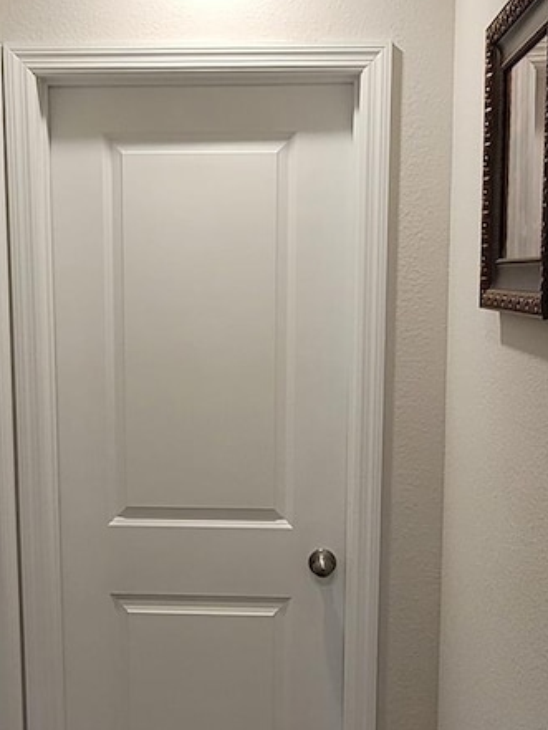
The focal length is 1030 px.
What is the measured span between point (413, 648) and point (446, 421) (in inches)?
20.8

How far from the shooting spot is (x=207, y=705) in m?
2.45

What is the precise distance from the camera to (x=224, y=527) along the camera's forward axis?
2419mm

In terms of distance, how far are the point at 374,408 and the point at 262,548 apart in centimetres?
44

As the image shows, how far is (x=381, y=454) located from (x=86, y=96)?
1036 mm

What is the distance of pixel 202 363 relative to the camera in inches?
94.1

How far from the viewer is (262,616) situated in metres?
2.44

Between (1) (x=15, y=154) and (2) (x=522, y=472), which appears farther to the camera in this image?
(1) (x=15, y=154)

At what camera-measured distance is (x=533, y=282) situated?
1.41m

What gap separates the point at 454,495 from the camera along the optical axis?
84.6 inches

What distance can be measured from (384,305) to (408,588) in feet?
2.09

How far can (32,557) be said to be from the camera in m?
2.32

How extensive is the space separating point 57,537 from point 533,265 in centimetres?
141

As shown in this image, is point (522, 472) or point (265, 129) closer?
point (522, 472)

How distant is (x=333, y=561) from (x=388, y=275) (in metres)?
0.67

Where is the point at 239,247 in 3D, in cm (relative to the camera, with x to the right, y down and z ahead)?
(-8, -26, 237)

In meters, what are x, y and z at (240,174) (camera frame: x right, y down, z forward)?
(-0.08, -0.42, 2.37)

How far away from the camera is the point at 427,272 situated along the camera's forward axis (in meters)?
2.28

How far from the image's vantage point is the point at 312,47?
2.26 m

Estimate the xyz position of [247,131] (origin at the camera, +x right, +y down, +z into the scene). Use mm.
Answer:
(-61, -518, 2372)

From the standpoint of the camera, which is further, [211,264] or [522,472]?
[211,264]
